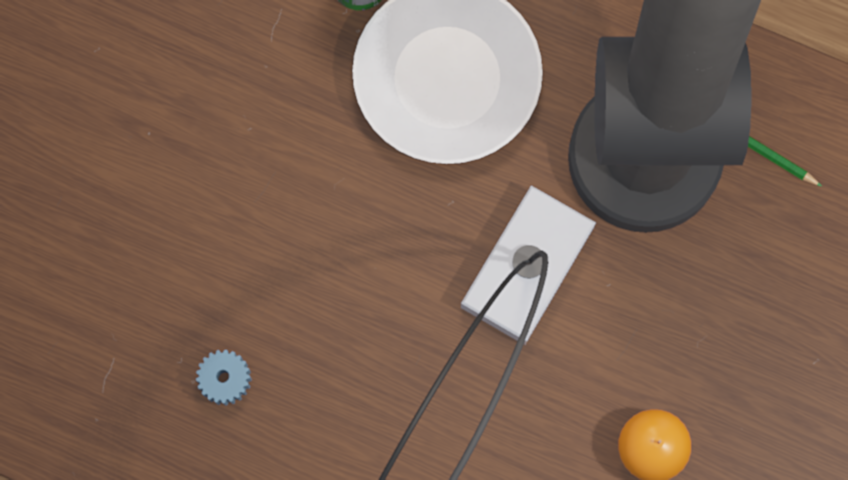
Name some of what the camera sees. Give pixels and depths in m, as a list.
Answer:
- gear (216,370): 1.723 m

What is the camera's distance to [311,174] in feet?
5.840

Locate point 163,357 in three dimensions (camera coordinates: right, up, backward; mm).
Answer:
(-234, -105, -1747)

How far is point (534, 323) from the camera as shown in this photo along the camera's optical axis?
172.5cm

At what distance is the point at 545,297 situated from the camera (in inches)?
68.06

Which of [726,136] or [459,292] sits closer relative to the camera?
[726,136]

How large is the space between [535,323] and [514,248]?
0.229 ft

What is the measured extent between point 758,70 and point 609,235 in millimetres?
210

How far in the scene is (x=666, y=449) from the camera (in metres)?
1.673

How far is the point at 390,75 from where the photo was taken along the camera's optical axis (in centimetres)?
179.3

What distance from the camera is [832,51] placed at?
106.00 inches

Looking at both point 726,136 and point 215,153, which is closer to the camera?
point 726,136

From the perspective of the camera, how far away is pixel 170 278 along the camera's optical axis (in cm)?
176.1

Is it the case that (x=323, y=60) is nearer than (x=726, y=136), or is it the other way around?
(x=726, y=136)

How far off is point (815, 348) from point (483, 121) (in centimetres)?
36.3

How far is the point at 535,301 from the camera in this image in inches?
59.51

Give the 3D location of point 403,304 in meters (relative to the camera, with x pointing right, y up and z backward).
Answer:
(-0.019, -0.058, -1.756)

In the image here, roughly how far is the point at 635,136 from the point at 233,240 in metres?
0.414
